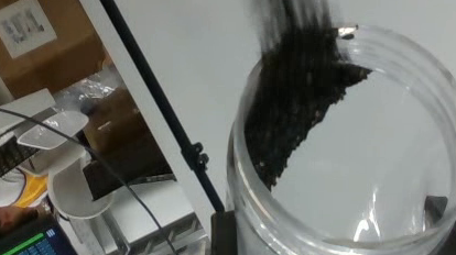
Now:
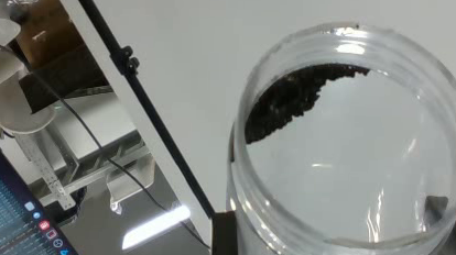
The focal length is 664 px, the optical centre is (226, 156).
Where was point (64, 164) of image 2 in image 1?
[115, 248]
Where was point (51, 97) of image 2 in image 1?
[113, 184]
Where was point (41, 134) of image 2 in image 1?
[96, 218]
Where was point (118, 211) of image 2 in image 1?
out of view
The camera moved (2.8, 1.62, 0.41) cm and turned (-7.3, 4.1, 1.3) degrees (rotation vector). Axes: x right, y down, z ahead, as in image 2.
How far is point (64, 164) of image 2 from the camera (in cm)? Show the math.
In image 1: (115, 248)
Lens distortion: small
With the camera's turn undone = (115, 248) rotated by (7.3, -4.1, -1.3) degrees = (68, 167)
Parallax in x = 68 − 64 = 4 px, too small to triangulate
Estimated depth ≈ 434.4 cm
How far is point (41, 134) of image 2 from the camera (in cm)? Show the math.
In image 1: (96, 218)
Lens distortion: small
With the camera's turn undone = (96, 218) rotated by (7.3, -4.1, -1.3) degrees = (47, 137)
Parallax in x = 47 − 41 = 6 px, too small to triangulate
Estimated depth ≈ 408.2 cm
